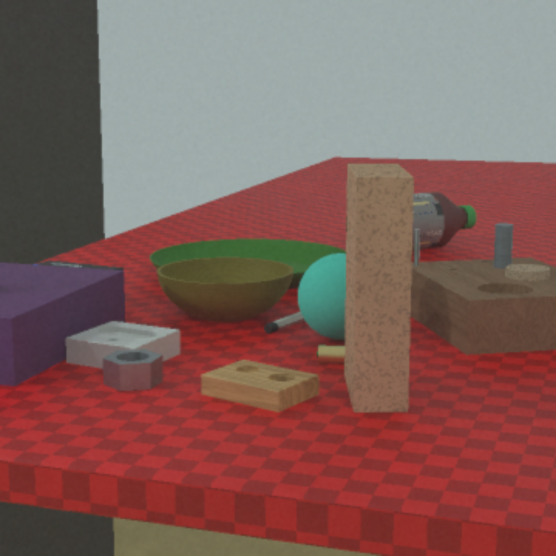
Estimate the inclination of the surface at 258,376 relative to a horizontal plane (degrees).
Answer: about 4°
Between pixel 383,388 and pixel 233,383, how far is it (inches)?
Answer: about 4.1 inches
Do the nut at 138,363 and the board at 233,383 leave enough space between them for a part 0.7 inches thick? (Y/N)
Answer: Y
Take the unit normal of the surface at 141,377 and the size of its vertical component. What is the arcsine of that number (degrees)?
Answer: about 0°
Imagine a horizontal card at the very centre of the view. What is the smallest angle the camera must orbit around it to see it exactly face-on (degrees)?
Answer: about 78°
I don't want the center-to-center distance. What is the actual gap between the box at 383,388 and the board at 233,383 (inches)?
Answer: about 0.9 inches
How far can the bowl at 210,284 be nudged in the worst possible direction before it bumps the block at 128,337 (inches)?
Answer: about 3.0 inches
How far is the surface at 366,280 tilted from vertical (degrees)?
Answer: about 0°
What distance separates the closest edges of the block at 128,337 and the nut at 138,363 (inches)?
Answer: about 0.2 inches
